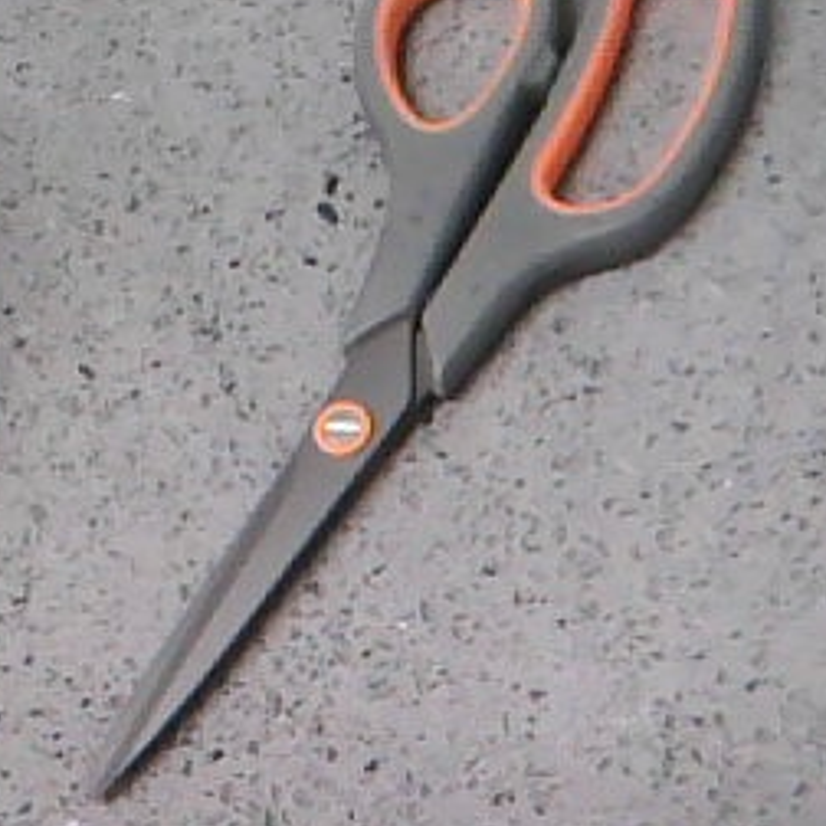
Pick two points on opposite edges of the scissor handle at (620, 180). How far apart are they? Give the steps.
Physical span ≈ 3.3 cm
Opposite edges: (532, 134), (686, 214)
Span in pixels = √((686 − 532)² + (214 − 134)²) = 174 px
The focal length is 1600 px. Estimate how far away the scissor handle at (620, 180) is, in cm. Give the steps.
Distance from the camera = focal length × physical span / span in pixels = 1600 × 3.3 / 174 = 30.3 cm
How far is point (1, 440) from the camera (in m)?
0.32
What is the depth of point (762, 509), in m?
0.27
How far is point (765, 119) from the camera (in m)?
0.30
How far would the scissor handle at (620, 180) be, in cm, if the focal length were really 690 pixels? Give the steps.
Distance from the camera = focal length × physical span / span in pixels = 690 × 3.3 / 174 = 13.1 cm
